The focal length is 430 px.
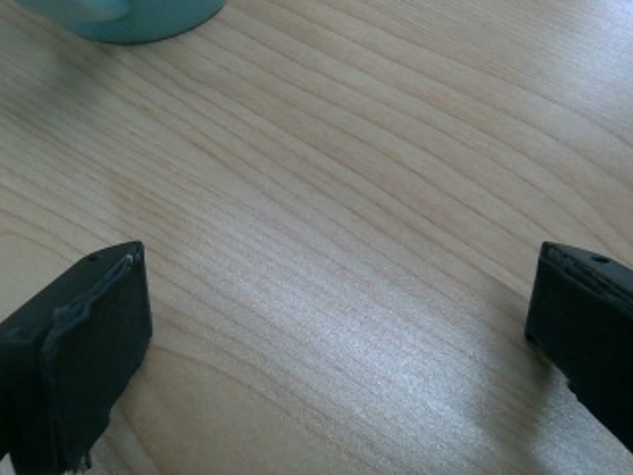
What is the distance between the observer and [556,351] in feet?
0.268

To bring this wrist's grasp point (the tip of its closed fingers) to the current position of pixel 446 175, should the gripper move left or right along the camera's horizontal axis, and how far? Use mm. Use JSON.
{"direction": "right", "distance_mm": 32}

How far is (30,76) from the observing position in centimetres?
13.5

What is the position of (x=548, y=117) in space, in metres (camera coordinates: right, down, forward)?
(0.070, -0.036, 0.133)

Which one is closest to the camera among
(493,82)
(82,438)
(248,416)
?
(82,438)

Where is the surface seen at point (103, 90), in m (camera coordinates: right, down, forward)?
(-0.067, -0.047, 0.133)

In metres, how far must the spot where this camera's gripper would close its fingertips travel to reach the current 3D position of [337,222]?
0.012

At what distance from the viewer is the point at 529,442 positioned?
0.295 feet

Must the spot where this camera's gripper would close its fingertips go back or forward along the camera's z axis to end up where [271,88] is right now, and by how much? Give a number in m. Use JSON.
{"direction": "forward", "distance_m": 0.022}

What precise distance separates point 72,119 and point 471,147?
120 mm

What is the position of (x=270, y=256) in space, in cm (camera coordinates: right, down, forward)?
(-1.2, 0.5, 10.8)

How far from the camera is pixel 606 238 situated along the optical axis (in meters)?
0.114

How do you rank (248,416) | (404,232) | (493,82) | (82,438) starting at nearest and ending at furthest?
(82,438)
(248,416)
(404,232)
(493,82)

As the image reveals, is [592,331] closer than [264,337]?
Yes

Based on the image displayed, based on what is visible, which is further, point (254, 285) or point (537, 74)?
point (537, 74)

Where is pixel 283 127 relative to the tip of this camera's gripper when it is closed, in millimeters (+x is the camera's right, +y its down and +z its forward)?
(-14, -41, 15)

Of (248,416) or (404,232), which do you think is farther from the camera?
(404,232)

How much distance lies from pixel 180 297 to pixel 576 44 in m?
0.153

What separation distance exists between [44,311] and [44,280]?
0.049 m

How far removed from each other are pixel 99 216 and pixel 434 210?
8.9 cm

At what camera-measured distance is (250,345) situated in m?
0.097

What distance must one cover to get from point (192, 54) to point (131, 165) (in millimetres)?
47

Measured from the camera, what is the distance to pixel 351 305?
0.336ft

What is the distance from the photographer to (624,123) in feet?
0.435

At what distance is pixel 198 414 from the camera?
0.295ft

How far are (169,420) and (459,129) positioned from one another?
0.361 ft

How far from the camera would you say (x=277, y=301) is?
4.03 inches
